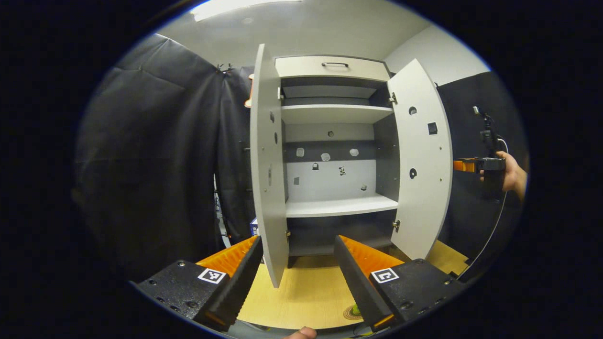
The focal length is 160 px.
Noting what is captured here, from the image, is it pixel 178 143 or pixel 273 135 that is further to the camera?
pixel 178 143

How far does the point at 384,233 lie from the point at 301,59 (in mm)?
993

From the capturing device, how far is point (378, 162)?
74.7 centimetres

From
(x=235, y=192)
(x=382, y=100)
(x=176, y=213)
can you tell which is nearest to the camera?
(x=176, y=213)

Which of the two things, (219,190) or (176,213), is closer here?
(176,213)

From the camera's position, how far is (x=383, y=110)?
526 millimetres

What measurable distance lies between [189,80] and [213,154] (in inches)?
20.54

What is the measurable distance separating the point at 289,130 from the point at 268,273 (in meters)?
0.83

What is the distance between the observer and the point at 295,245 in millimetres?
598

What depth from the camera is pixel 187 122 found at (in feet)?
1.79

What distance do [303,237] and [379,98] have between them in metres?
0.85

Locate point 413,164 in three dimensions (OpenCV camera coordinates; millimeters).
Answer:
(383, -20, 420)

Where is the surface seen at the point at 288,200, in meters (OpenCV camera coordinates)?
(-0.066, 0.174, 0.735)

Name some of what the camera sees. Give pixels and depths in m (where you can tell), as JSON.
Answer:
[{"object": "light wooden table", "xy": [305, 293]}, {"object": "white cable", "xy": [491, 236]}, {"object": "grey cabinet", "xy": [336, 69], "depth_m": 0.499}, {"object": "round brown coaster", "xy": [350, 312]}]

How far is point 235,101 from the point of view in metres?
0.85

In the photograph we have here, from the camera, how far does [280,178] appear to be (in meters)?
0.47

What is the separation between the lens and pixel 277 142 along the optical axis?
0.45 m

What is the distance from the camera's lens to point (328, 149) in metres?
0.78
